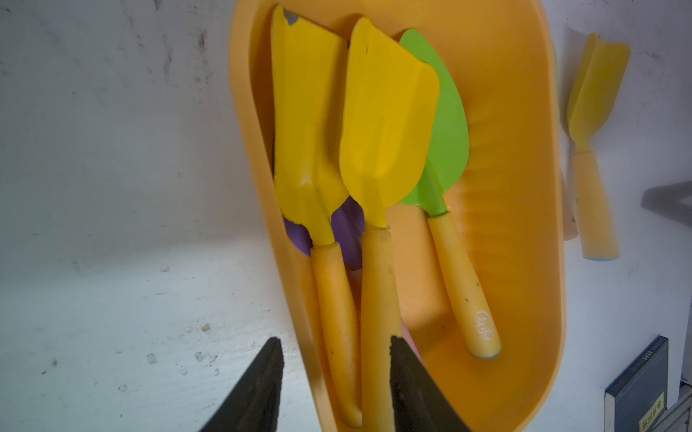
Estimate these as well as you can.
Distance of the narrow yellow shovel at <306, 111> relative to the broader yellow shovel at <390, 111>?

4.8 centimeters

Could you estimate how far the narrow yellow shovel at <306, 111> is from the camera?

11.7 centimeters

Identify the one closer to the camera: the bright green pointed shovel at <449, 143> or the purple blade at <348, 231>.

the purple blade

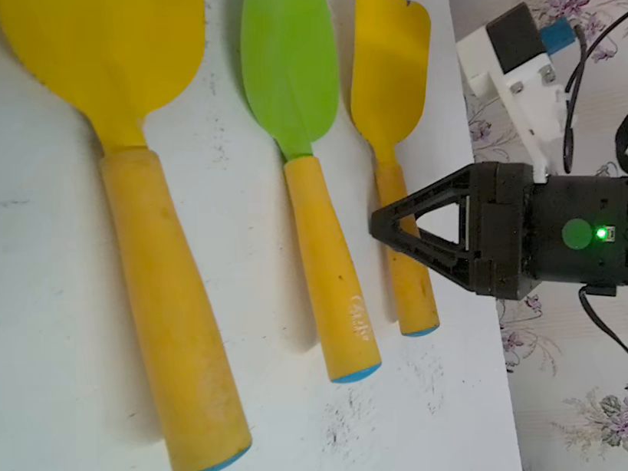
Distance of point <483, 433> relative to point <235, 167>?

32.8 centimeters

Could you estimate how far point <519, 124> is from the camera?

26.9 centimeters

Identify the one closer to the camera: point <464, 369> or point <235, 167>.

point <235, 167>

